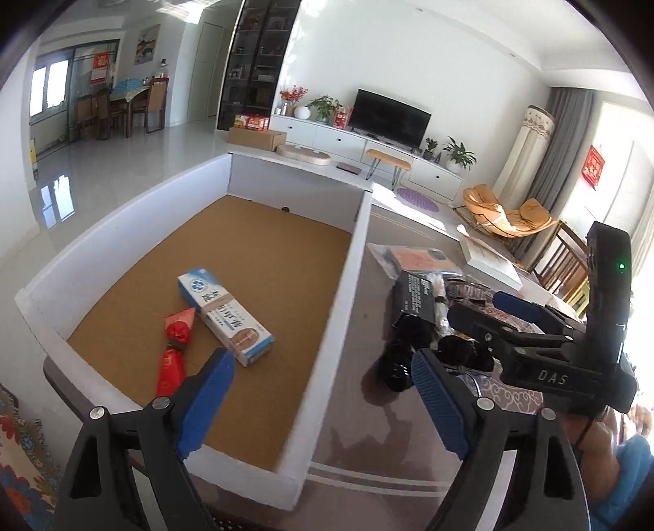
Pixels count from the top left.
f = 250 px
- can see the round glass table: N
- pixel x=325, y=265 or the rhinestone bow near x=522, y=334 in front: no rhinestone bow in this image
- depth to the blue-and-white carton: 0.260 meters
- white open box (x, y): x=335, y=319
